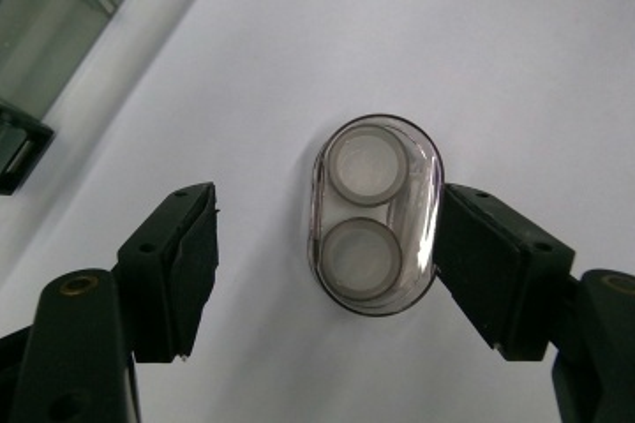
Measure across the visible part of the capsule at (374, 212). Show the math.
True span ~ 6.4 cm
Edge pixels: (365, 314), (384, 114)
Apparent span = sqrt((384 - 365)**2 + (314 - 114)**2) = 201 px
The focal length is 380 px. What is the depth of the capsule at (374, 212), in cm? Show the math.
Distance = focal length * true span / apparent span = 380 * 6.4 / 201 = 12.1 cm
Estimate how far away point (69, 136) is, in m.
0.135
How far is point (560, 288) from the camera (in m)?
0.060
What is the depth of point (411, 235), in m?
0.124
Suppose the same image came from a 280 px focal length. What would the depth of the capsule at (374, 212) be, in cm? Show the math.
Distance = focal length * true span / apparent span = 280 * 6.4 / 201 = 8.9 cm
